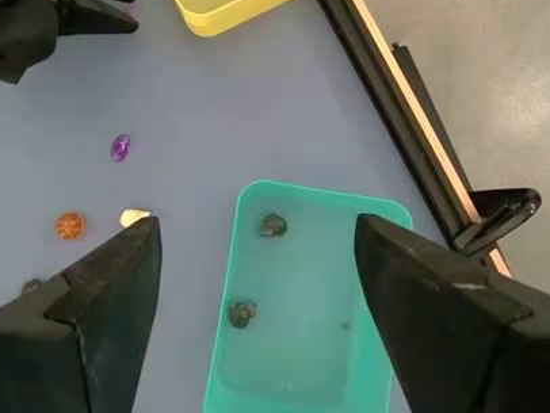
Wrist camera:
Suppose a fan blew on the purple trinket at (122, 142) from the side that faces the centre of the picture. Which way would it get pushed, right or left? left
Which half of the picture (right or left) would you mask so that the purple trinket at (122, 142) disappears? left
